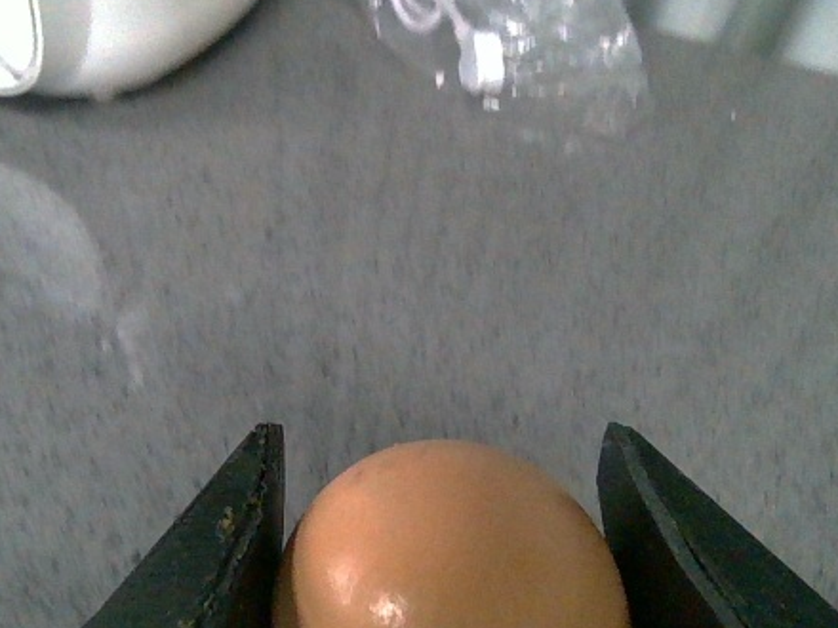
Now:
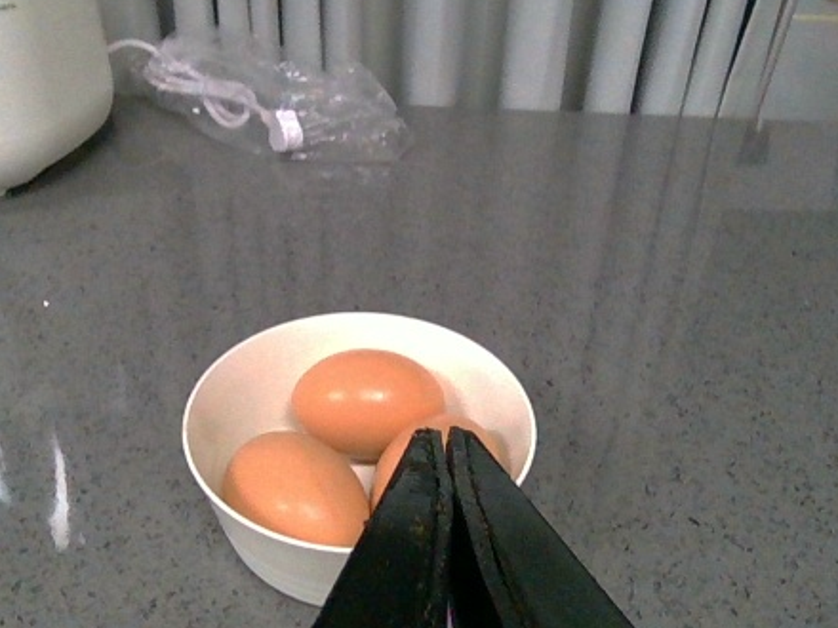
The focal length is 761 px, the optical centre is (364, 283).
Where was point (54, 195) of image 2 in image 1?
[171, 108]
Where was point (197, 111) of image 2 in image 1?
[375, 1]
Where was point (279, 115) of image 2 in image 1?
[478, 38]
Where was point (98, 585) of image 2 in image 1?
out of view
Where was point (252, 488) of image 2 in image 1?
out of view
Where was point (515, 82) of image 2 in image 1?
[817, 22]
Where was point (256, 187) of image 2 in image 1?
[424, 146]
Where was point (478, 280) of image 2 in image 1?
[697, 404]
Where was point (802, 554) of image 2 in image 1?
out of view
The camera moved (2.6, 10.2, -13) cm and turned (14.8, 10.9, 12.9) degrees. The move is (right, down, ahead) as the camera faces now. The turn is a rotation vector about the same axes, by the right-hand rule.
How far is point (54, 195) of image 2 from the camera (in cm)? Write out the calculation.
Same point in image 1: (171, 108)
Lens distortion: small
With the camera's turn undone = (171, 108) rotated by (-14.8, -10.9, -12.9) degrees = (-2, 368)
Disparity in y = 368 - 195 = 173 px
Pixels from centre = 368 - 283 = 85 px
Depth = (focal length * move down - pixels from centre * move ahead) / disparity = (761 * 10.2 - 85 * (-13)) / 173 = (7762.2 - (-1105)) / 173 = 8867.2 / 173 = 51.3 cm
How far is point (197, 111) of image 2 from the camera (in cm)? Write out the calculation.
Same point in image 1: (375, 1)
Lens distortion: small
With the camera's turn undone = (375, 1) rotated by (-14.8, -10.9, -12.9) degrees = (193, 225)
Disparity in y = 225 - 111 = 114 px
Pixels from centre = 225 - 283 = -58 px
Depth = (focal length * move down - pixels from centre * move ahead) / disparity = (761 * 10.2 - (-58) * (-13)) / 114 = (7762.2 - 754) / 114 = 7008.2 / 114 = 61.5 cm
